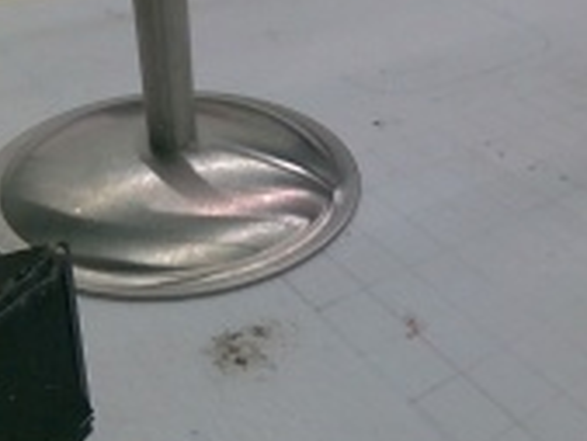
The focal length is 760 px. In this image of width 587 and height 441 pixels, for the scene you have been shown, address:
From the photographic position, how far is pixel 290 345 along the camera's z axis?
9.41 inches

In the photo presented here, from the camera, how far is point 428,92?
0.387 m

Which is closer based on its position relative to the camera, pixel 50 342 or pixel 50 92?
pixel 50 342

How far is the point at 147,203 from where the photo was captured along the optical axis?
0.297m

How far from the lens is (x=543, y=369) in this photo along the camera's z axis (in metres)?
0.230

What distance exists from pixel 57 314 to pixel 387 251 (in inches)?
7.74

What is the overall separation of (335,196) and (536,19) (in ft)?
0.834

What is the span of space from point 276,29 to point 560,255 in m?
0.242

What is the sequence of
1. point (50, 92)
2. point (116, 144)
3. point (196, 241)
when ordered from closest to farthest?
point (196, 241) → point (116, 144) → point (50, 92)

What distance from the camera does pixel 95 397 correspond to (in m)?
0.222

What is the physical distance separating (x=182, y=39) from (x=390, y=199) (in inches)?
3.99

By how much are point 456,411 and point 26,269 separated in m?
0.157

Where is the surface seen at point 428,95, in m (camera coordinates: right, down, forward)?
(0.070, -0.064, 0.385)

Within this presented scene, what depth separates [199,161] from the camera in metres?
0.316

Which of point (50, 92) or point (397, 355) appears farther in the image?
point (50, 92)

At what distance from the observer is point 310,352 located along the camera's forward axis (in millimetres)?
237

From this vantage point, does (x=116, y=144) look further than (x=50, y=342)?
Yes

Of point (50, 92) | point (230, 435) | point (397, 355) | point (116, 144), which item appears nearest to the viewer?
point (230, 435)

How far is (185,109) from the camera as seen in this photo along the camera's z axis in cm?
30.6

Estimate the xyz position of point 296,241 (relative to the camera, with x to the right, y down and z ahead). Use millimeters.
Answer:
(2, 8, 280)

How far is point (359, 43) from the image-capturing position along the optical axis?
0.435 meters

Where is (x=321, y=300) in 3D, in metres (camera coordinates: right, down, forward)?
(0.010, 0.027, 0.256)

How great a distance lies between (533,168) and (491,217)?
0.150 ft
